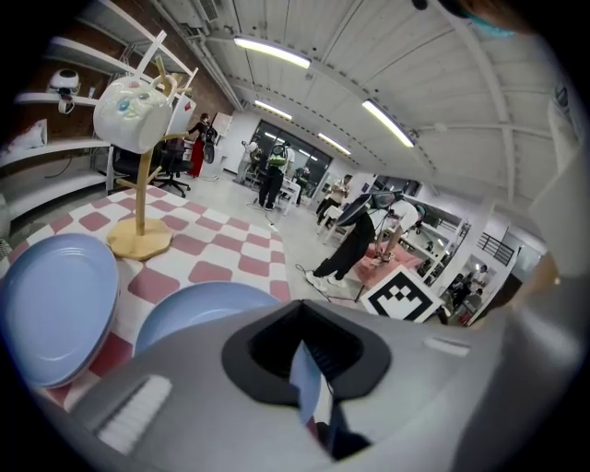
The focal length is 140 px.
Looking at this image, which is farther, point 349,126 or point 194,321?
point 349,126

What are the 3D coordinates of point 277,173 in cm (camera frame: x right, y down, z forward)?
(-40.8, -128.9, 280.6)

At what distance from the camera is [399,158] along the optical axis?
9.951 feet

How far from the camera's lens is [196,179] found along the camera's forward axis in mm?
2624

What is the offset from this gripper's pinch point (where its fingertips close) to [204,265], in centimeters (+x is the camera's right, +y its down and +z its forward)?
(-21.4, 1.7, 16.1)

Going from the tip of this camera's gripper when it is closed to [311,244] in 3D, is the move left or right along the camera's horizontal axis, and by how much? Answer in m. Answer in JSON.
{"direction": "right", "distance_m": 0.244}

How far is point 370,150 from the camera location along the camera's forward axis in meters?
3.667

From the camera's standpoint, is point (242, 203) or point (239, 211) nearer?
point (239, 211)

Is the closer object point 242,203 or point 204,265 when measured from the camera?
point 204,265

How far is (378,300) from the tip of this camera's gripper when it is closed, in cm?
8.7

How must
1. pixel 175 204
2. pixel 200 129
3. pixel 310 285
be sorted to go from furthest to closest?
pixel 200 129 > pixel 310 285 > pixel 175 204

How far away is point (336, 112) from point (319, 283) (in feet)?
12.426

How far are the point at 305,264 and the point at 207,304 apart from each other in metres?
1.661

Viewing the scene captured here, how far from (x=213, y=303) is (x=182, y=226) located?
26.8 centimetres

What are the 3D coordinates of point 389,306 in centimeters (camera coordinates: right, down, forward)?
(9.6, 7.6, 12.0)

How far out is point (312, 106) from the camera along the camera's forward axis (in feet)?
9.392

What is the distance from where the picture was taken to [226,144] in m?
4.376

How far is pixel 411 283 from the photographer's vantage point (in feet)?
0.385

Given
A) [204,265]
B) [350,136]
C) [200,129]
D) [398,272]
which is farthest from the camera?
[350,136]

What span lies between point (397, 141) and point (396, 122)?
704mm

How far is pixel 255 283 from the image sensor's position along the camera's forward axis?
12.02 inches

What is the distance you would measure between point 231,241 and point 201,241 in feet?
0.299

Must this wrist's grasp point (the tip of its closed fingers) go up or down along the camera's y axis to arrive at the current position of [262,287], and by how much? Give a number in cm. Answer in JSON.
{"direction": "down", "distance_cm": 7.0}

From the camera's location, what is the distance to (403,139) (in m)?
1.813

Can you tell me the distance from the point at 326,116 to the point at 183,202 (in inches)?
167.11

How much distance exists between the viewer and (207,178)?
3.041 meters

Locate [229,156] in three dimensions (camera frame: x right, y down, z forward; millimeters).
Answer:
(-2597, -2981, 4591)
